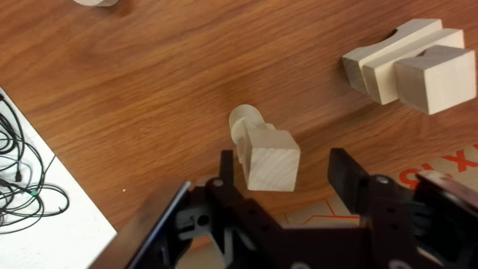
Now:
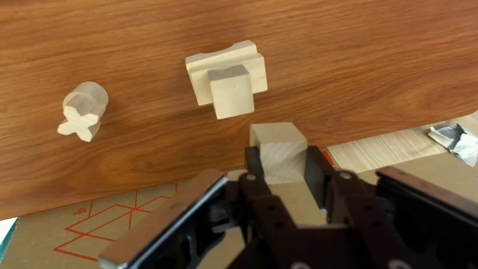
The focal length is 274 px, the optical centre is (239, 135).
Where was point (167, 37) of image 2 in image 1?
[321, 38]
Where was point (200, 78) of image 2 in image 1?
[385, 72]
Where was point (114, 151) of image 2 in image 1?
hidden
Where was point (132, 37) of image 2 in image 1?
[284, 47]
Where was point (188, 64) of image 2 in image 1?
[361, 61]
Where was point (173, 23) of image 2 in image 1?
[327, 21]
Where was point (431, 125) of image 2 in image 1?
out of view
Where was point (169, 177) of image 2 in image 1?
[324, 193]
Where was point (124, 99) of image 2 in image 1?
[276, 116]
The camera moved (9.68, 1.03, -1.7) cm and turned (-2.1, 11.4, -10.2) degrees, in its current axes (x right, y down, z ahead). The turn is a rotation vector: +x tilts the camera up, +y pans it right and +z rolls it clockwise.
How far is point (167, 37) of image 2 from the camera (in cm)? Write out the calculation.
Same point in image 1: (321, 38)
Lens distortion: small
Corrected for the turn = (321, 38) rotated by (2.1, -11.4, 10.2) degrees = (281, 42)
Disparity in x = 281 - 167 = 114 px
Pixels from centre = 281 - 239 = 42 px
Depth = (focal length * move right - pixels from centre * move ahead) / disparity = (274 * 9.68 - 42 * (-1.7)) / 114 = (2652.32 - (-71.4)) / 114 = 2723.72 / 114 = 23.9 cm
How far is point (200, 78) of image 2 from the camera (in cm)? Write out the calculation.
Same point in image 1: (385, 72)
Lens distortion: small
Corrected for the turn = (385, 72) rotated by (2.1, -11.4, 10.2) degrees = (331, 87)
Disparity in x = 331 - 200 = 131 px
Pixels from centre = 331 - 239 = 92 px
Depth = (focal length * move right - pixels from centre * move ahead) / disparity = (274 * 9.68 - 92 * (-1.7)) / 131 = (2652.32 - (-156.4)) / 131 = 2808.72 / 131 = 21.4 cm
